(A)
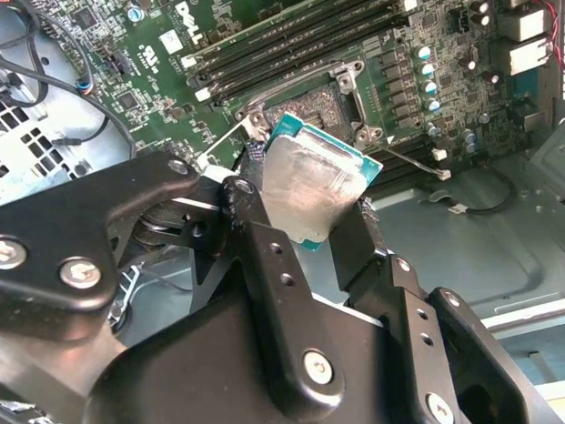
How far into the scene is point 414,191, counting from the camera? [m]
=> 0.321 m.
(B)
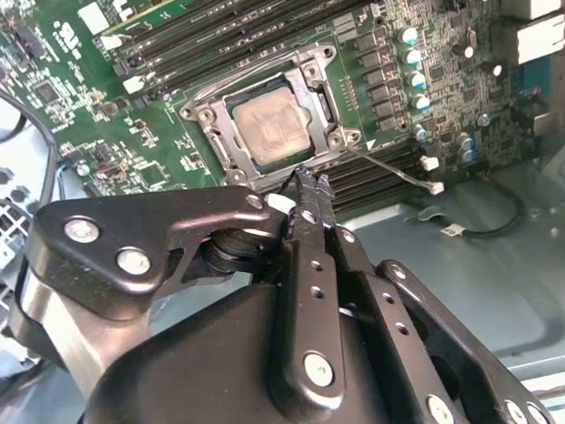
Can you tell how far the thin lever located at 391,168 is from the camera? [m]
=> 0.248 m.
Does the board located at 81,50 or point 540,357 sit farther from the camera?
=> The board located at 81,50.
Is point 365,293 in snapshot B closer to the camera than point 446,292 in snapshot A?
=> Yep.
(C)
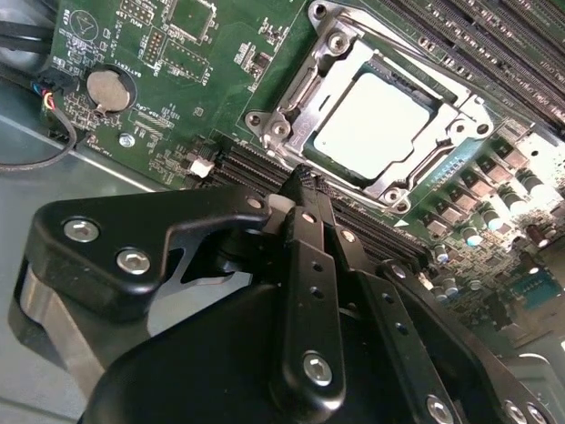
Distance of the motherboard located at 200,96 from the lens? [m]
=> 0.172 m.
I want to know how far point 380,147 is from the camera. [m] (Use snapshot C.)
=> 0.173 m.
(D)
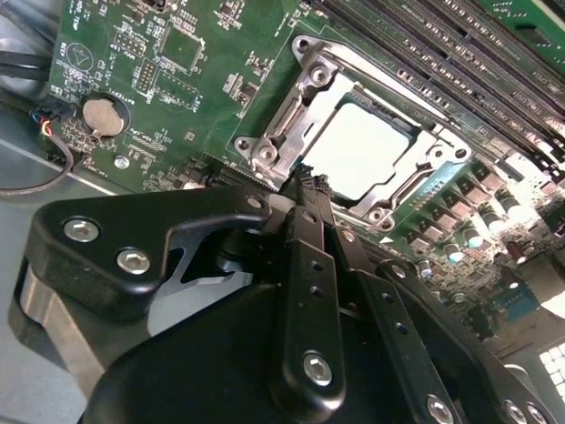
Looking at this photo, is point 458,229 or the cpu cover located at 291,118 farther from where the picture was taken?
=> Point 458,229.
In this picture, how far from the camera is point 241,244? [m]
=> 0.110 m.
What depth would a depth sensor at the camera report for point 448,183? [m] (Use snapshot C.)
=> 0.191 m.
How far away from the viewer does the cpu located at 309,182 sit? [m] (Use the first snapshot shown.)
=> 0.144 m.
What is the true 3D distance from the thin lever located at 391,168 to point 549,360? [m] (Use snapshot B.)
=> 0.139 m.
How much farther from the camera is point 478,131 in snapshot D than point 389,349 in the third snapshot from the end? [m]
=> 0.098 m.
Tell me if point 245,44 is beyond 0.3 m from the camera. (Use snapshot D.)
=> Nope.
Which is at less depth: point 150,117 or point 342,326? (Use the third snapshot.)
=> Point 342,326.
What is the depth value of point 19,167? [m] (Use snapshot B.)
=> 0.260 m.
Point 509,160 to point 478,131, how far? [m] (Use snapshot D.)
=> 0.025 m.
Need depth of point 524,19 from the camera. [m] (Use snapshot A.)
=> 0.220 m.
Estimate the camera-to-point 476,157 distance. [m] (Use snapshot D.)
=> 0.181 m.
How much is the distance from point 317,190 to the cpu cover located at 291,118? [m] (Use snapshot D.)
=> 0.041 m.
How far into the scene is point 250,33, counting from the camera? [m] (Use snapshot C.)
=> 0.154 m.
